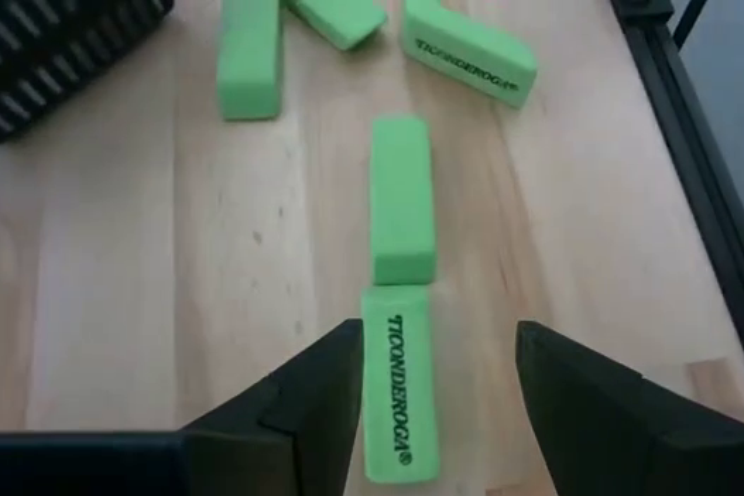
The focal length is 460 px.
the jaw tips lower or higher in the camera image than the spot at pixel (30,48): lower
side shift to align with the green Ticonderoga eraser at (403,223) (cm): left by 0.9
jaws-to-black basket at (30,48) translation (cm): left by 12.4; up by 6.9; forward by 5.6
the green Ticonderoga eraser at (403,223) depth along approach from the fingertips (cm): 4.9
